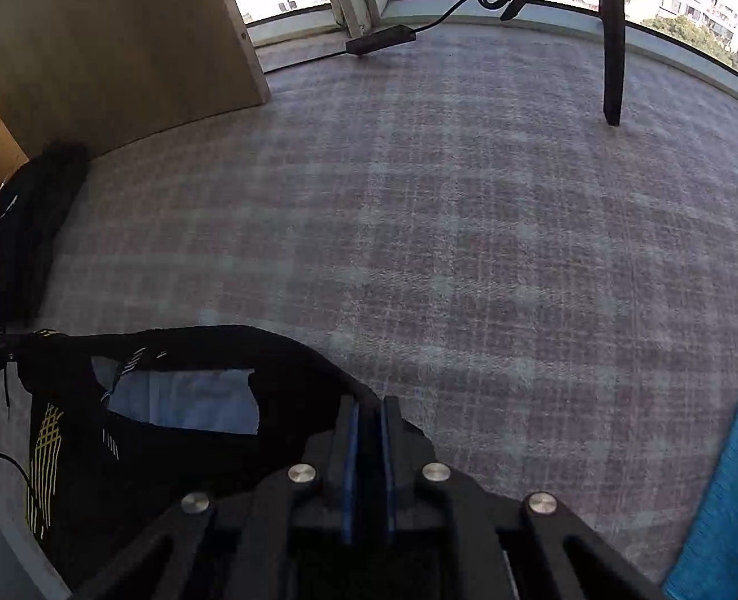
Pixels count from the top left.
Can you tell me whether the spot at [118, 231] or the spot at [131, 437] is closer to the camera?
spot at [131, 437]
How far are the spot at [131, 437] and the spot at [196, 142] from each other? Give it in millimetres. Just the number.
269
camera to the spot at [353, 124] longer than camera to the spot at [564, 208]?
Yes.
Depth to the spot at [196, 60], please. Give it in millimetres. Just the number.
235
